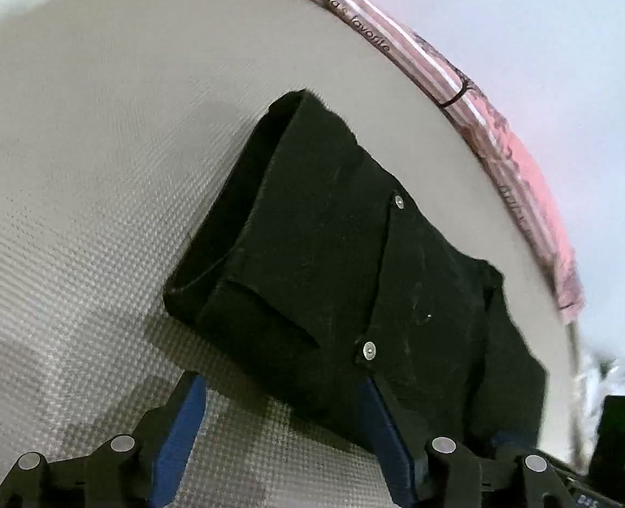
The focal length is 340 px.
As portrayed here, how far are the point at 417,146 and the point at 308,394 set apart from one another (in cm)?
33.0

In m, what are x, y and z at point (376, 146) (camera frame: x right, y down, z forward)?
(0.065, -0.107, 0.318)

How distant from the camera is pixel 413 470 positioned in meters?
0.067

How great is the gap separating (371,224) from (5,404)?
217 mm

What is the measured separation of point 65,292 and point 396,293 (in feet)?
0.603

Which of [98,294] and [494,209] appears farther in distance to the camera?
[494,209]

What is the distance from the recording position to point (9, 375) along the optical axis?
9.2cm

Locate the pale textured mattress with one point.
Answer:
[35, 249]

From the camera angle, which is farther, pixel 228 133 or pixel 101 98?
pixel 228 133

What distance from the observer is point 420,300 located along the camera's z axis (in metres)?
0.225

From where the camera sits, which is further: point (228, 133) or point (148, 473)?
point (228, 133)

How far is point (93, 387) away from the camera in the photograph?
0.115m

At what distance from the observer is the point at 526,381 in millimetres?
346

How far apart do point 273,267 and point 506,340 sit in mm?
319

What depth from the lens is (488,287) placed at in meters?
0.325

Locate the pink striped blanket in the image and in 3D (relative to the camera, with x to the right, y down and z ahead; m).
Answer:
(524, 168), at (0.376, -0.161, 0.495)

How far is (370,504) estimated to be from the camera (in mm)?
172

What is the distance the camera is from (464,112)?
0.461m

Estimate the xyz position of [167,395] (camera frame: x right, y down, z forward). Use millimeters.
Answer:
(-66, 64, 133)
